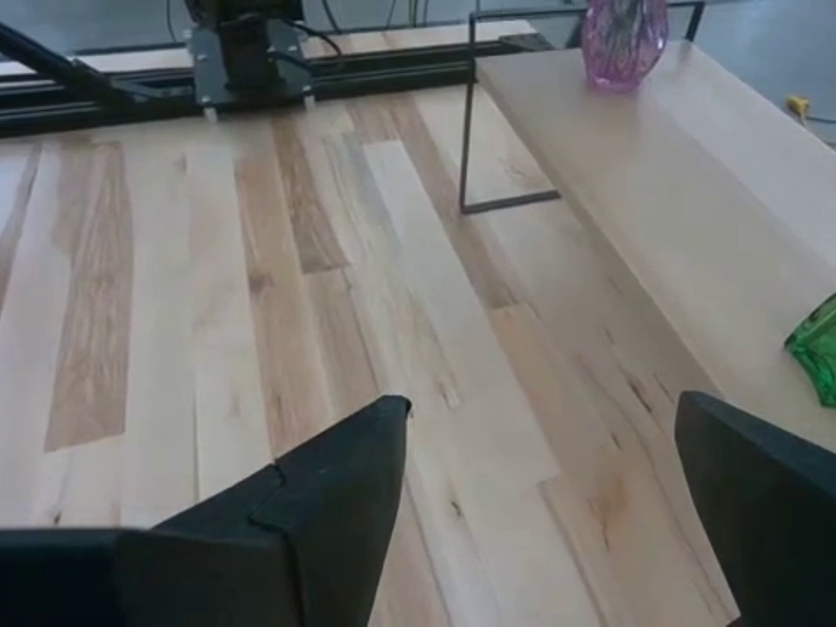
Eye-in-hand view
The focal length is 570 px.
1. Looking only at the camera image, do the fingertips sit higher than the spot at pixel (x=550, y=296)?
No
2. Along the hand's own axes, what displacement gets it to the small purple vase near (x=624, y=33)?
0.081 meters to the right, then 0.102 meters up, then 0.333 meters forward
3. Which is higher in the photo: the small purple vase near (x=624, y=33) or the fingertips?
The small purple vase near (x=624, y=33)
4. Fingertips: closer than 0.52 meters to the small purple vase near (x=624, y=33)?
Yes
